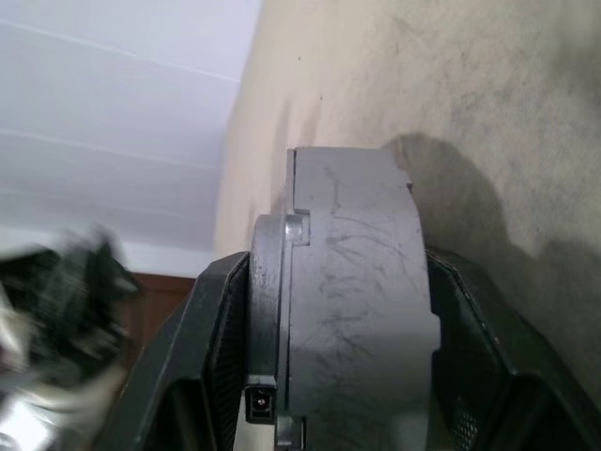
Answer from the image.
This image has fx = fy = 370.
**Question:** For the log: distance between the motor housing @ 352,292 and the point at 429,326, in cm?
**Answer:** around 1.5 cm

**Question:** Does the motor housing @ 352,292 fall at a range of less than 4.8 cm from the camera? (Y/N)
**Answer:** N

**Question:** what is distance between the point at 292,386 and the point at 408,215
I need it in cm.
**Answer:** around 4.1 cm

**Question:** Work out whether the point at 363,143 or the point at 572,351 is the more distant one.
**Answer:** the point at 363,143

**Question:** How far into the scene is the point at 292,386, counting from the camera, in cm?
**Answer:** around 6.6 cm

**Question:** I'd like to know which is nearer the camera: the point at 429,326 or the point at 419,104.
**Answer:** the point at 429,326

